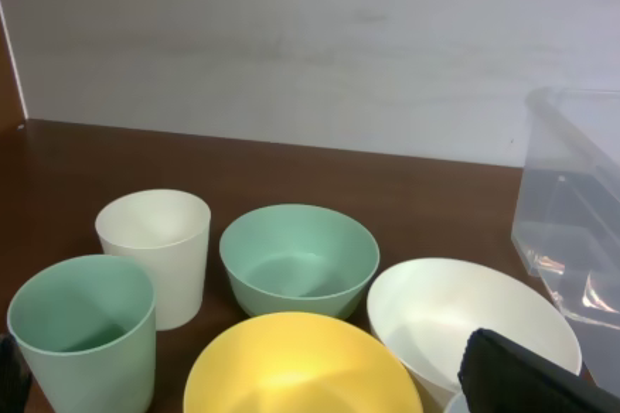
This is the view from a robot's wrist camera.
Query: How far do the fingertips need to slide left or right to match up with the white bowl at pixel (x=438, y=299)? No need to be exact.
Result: Right: 14 centimeters.
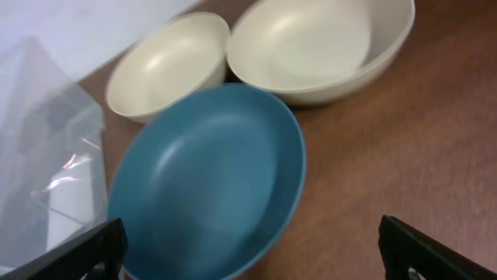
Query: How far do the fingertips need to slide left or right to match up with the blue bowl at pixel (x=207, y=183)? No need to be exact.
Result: Left: 4 centimeters.
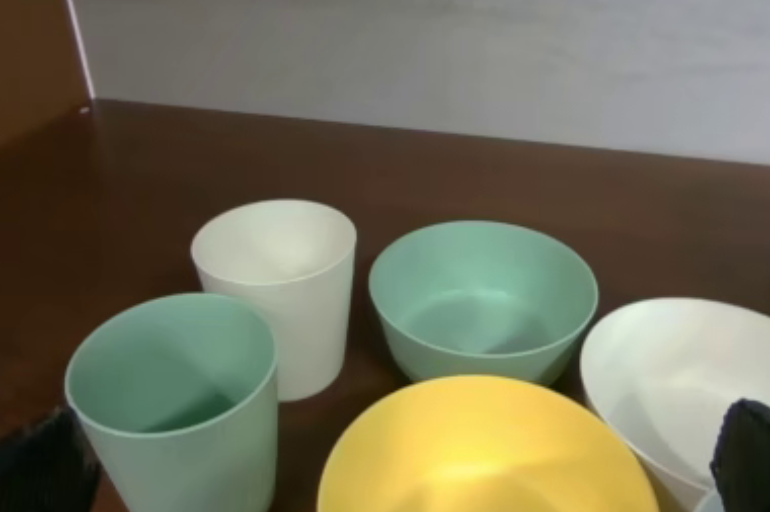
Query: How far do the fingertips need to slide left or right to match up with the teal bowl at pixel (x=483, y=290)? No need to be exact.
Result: Right: 4 centimeters.
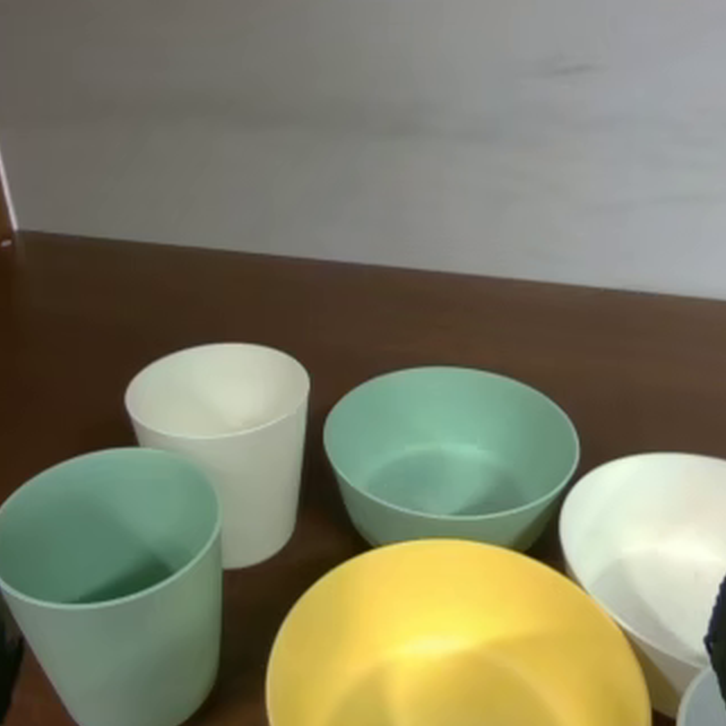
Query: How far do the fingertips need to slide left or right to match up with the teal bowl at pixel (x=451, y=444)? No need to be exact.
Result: Right: 4 centimeters.
